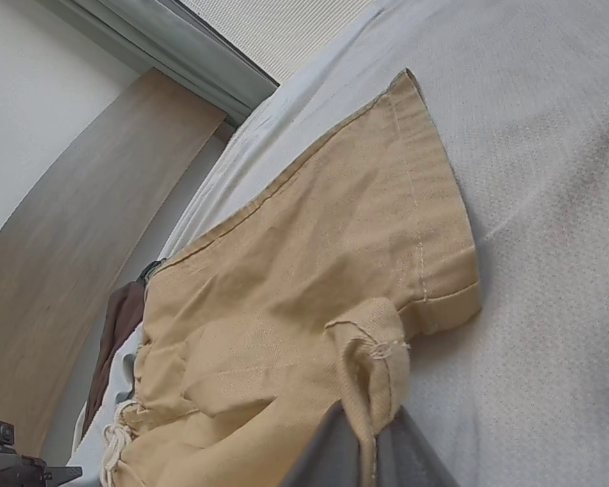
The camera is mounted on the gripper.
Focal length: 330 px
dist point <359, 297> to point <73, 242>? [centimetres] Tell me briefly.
The straight-line distance between point <359, 297> and point <73, 242> is 111.9 cm.
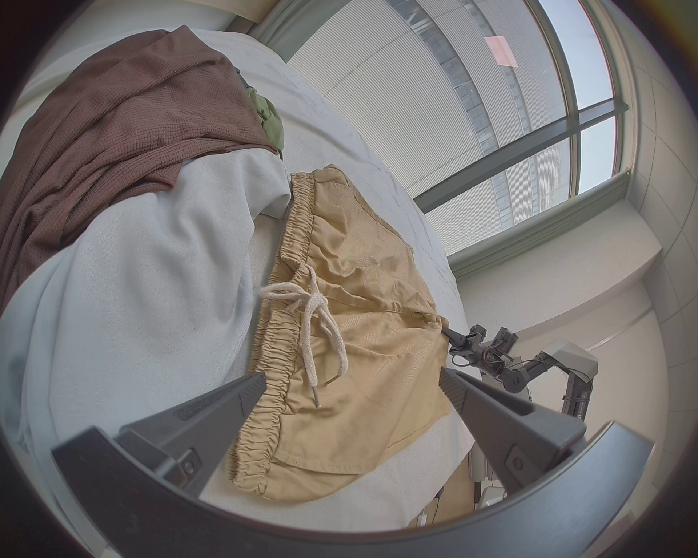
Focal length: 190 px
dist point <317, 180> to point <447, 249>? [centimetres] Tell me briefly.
The straight-line distance between point <317, 180> and point <447, 249> is 190.1 cm.
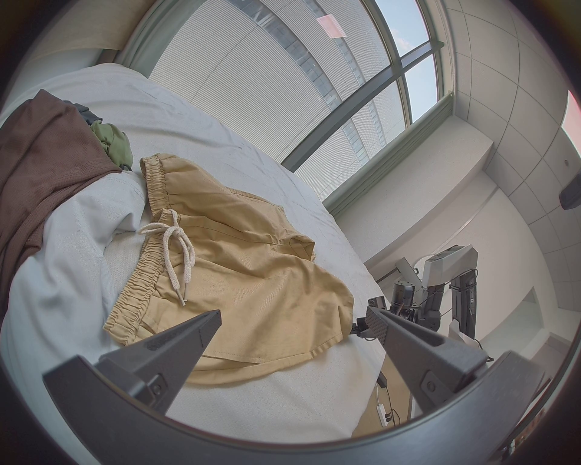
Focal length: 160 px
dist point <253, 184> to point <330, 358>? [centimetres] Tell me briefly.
The straight-line distance between point <253, 184> and point <330, 358> is 55.4 cm.
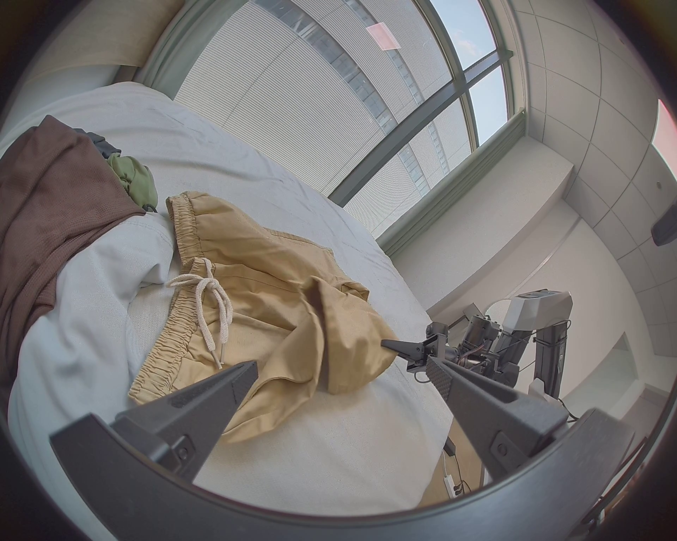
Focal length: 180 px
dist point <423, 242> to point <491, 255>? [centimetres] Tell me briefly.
The straight-line distance between point <423, 242> and point <491, 255> is 80.4 cm.
